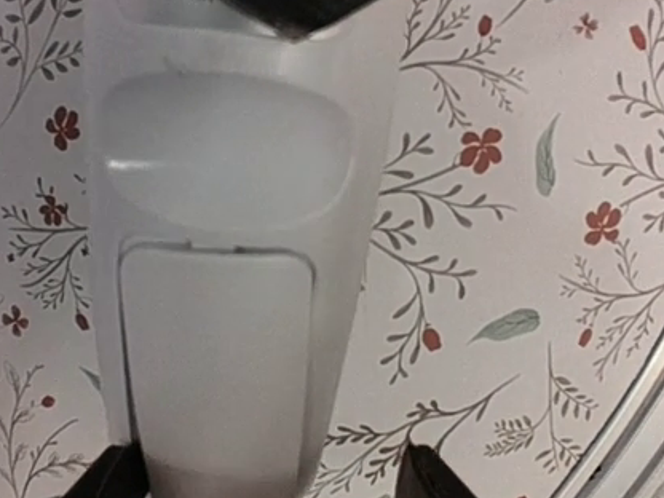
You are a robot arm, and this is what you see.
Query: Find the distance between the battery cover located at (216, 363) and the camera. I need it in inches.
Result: About 3.1 inches.
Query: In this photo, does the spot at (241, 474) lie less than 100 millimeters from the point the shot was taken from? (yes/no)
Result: yes
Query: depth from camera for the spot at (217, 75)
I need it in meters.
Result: 0.059 meters or so.
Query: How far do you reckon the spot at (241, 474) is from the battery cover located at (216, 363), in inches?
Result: Approximately 0.9 inches.
